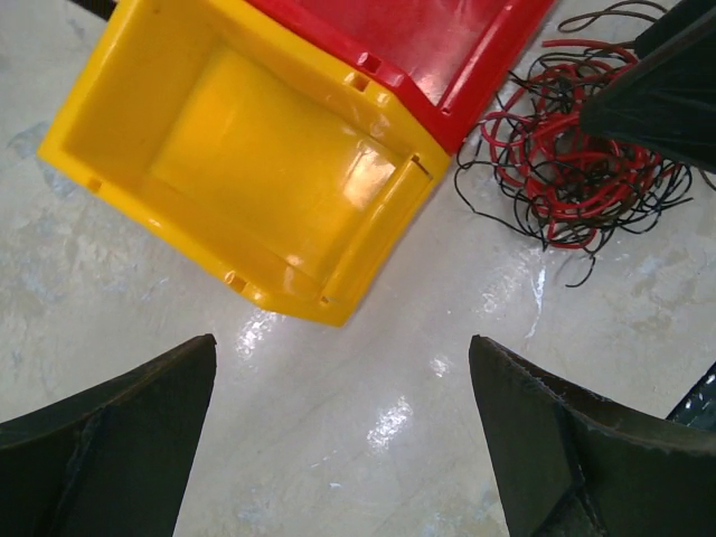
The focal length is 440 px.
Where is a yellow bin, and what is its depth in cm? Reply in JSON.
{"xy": [266, 159], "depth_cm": 28.5}
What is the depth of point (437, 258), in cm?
28.5
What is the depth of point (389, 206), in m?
0.242
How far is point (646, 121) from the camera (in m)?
0.168
